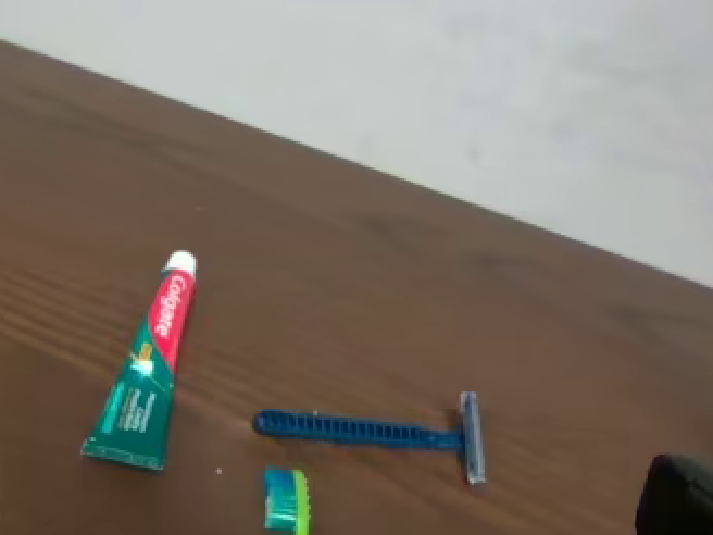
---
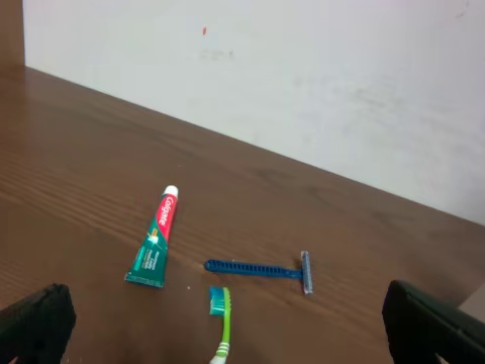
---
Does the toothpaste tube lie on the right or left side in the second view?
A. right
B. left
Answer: B
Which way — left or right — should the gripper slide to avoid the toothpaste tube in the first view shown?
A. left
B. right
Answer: B
